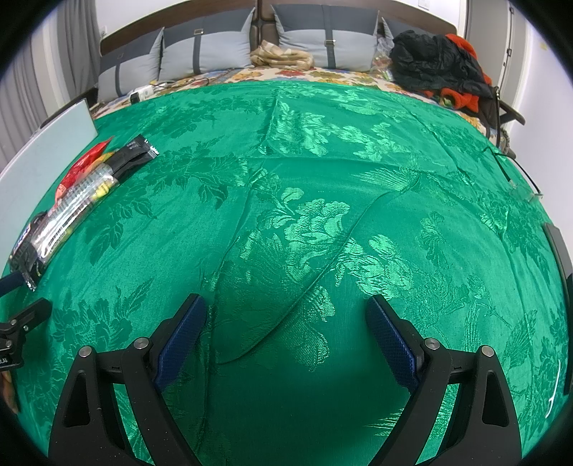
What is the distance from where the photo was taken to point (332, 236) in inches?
5.79

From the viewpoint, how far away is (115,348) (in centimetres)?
9.7

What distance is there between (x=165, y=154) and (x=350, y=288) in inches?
9.58

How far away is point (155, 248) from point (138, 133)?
0.904 feet

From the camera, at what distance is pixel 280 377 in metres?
0.095

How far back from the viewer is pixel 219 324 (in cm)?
11.3

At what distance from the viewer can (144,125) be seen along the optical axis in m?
0.302

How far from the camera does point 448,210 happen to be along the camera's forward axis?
162 millimetres

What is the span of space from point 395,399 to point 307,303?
0.077m

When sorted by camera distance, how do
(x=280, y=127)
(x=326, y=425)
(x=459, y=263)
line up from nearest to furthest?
(x=326, y=425), (x=459, y=263), (x=280, y=127)

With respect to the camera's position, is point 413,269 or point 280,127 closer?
point 413,269

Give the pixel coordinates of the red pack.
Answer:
(78, 168)

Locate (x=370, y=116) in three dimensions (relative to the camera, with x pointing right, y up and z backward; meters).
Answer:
(0.134, 0.185, -0.283)

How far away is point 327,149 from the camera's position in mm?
215

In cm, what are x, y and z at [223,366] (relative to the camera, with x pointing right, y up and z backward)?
(-3.1, -6.7, -9.8)

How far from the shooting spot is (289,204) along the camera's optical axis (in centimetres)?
16.6

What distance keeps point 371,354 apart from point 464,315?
3.01 inches

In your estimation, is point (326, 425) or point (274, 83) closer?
point (326, 425)

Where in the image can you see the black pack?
[82,200]
